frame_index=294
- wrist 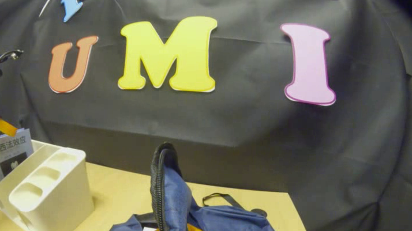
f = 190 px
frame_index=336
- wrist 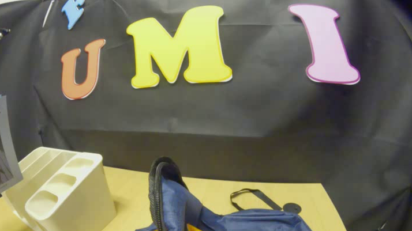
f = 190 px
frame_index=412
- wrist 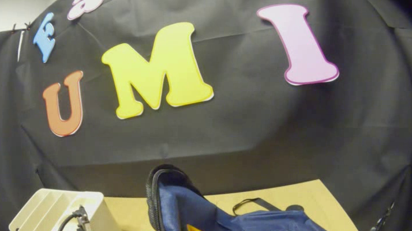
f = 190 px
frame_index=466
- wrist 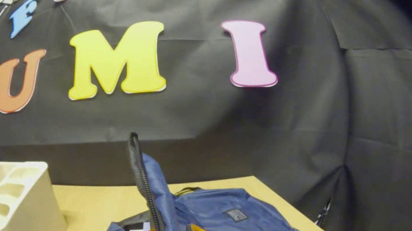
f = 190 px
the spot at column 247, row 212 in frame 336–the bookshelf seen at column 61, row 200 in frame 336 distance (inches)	14.8
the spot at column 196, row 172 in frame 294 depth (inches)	24.3
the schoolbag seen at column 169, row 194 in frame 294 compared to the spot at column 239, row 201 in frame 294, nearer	schoolbag seen at column 169, row 194 in frame 294
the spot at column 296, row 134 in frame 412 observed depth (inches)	20.3
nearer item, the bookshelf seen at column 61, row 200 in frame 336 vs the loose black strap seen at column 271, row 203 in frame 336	bookshelf
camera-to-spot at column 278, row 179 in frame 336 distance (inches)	22.2
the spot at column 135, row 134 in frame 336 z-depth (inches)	25.0
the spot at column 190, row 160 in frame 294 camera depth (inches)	23.9
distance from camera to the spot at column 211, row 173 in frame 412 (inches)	22.7
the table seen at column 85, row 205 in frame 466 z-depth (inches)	15.3
